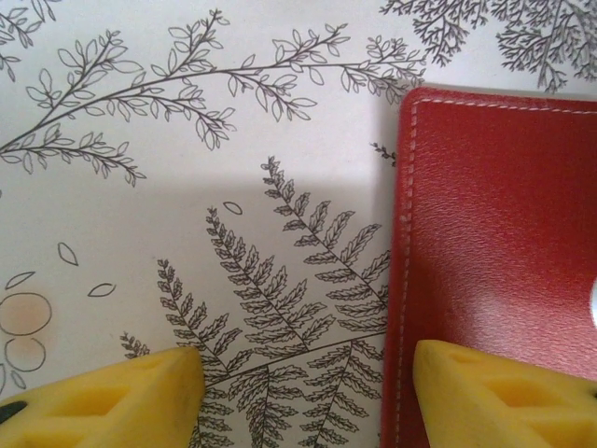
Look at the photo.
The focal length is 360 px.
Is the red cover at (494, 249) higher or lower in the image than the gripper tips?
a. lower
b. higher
b.
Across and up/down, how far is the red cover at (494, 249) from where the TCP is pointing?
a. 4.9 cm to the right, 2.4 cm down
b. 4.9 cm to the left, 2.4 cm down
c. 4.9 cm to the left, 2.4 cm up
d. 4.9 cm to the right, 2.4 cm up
d.
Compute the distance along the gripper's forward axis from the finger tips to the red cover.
1.3 cm
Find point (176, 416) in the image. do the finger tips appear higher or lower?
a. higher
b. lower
a.
